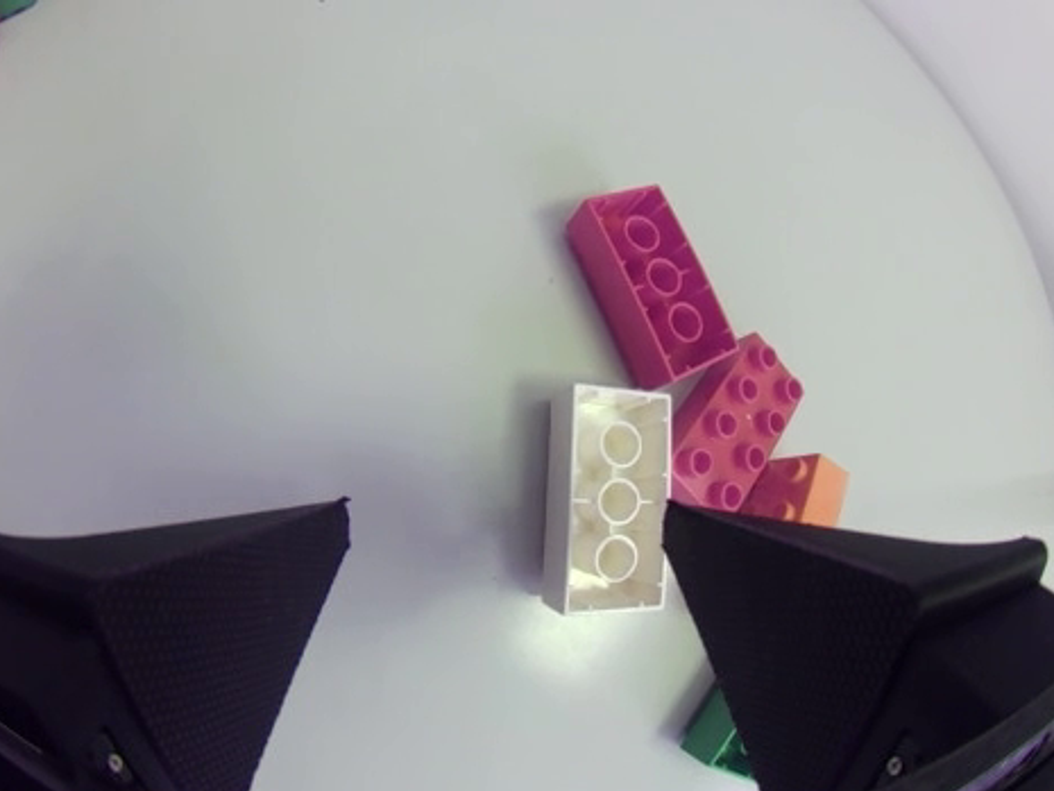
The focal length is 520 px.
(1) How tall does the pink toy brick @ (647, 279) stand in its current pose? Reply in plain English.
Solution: I'd say 2.3 centimetres.
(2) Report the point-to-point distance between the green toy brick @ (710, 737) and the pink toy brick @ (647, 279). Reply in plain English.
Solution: My estimate is 15.5 centimetres.
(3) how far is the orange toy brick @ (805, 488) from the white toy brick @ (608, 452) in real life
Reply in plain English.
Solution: About 6.9 centimetres apart.
